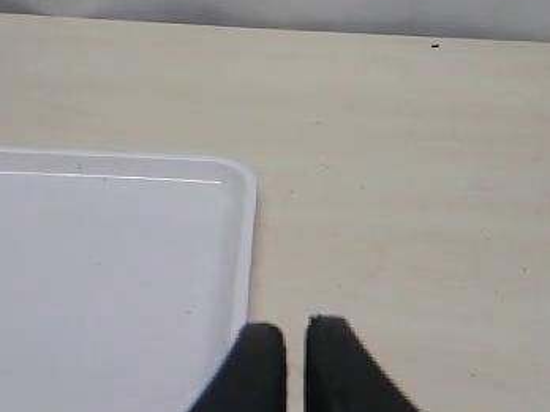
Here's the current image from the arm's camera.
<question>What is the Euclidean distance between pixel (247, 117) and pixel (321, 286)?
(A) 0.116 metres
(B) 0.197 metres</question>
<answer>B</answer>
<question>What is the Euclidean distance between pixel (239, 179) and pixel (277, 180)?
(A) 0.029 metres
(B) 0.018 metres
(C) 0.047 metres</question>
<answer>A</answer>
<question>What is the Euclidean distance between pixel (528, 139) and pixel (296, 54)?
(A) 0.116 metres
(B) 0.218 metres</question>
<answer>B</answer>
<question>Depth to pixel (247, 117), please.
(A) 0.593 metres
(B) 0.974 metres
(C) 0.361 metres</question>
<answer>A</answer>
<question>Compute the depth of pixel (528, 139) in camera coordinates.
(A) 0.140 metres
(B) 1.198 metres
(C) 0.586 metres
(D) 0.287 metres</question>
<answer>C</answer>
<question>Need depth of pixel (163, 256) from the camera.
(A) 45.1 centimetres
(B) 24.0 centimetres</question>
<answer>A</answer>
